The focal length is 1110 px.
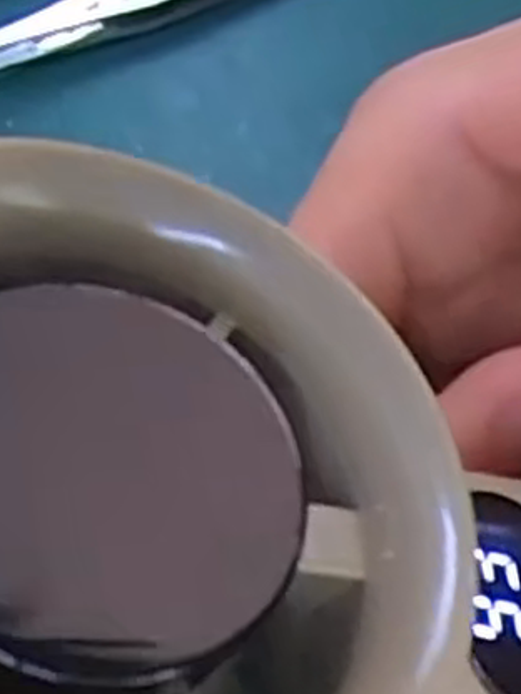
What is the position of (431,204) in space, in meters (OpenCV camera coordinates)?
(0.022, -0.018, 0.138)

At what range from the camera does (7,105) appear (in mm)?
219

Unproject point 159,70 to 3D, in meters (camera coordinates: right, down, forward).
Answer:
(-0.020, -0.055, 0.220)

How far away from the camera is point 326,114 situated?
0.214 meters

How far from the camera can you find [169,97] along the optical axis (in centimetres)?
21.7

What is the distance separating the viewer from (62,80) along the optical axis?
22.0 centimetres

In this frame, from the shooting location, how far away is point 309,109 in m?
0.216

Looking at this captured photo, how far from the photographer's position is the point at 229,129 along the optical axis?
0.214 meters

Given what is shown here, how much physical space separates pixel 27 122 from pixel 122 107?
1.9 cm

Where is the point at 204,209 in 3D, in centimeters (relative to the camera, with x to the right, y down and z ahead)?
(-0.5, -1.2, 9.9)

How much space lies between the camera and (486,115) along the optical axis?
13.7cm

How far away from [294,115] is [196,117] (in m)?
0.019

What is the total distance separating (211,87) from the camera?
0.217 meters

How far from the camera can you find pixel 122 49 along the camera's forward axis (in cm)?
22.1

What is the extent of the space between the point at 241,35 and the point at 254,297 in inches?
5.30

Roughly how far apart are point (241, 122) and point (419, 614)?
0.471ft

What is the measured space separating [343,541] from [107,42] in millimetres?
153
